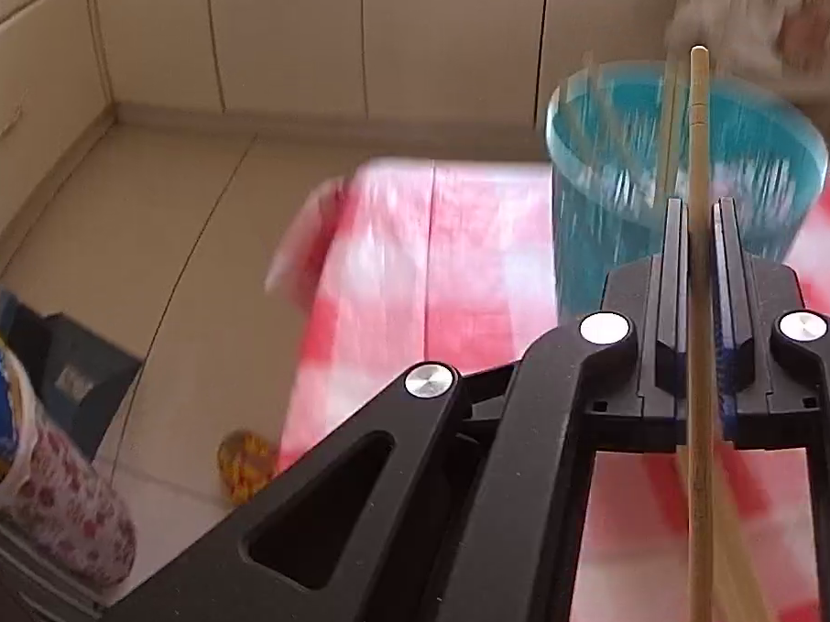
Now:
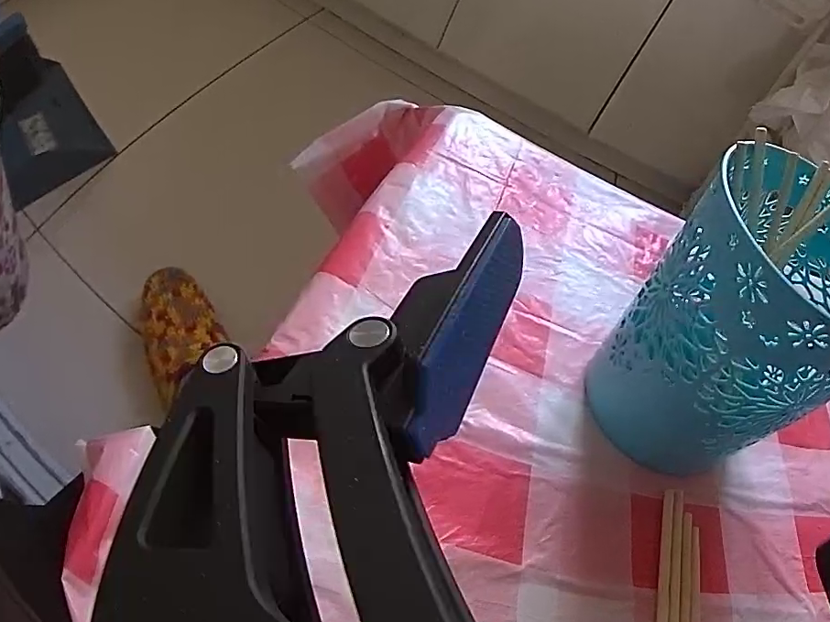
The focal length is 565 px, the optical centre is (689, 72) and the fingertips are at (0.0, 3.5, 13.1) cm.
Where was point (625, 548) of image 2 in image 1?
[652, 504]
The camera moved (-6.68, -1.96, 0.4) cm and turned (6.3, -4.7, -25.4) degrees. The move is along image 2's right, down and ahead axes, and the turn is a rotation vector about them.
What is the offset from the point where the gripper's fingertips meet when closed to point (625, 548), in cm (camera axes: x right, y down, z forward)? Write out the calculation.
Match in image 1: (652, 504)
Lens distortion: too large to triangulate
Depth ≈ 19.9 cm
Right of the camera ≈ -3.1 cm
Down from the camera ≈ 23.1 cm
Offset = (right, down, depth) − fingertips = (-3.1, 23.1, 19.9) − (0.0, 3.5, 13.1) = (-3.1, 19.6, 6.8) cm
Between the fingers? no
